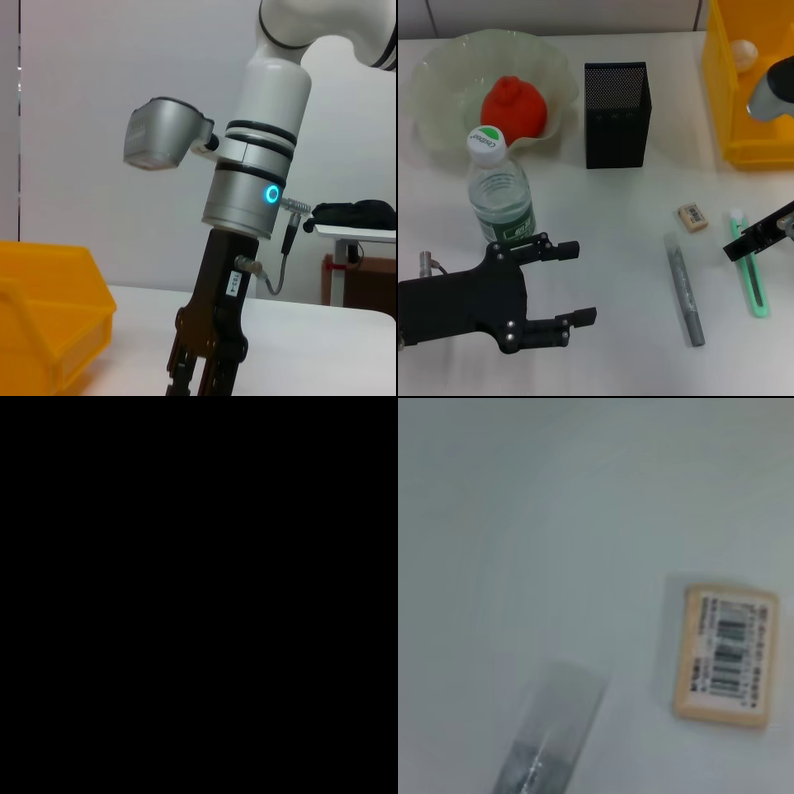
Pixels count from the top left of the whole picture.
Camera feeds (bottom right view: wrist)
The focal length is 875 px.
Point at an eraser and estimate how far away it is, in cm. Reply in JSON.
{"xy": [726, 653], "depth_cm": 20.6}
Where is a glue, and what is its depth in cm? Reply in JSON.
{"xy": [530, 789], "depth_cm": 21.1}
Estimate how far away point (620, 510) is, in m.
0.232
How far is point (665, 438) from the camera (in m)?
0.237
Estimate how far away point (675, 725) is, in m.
0.213
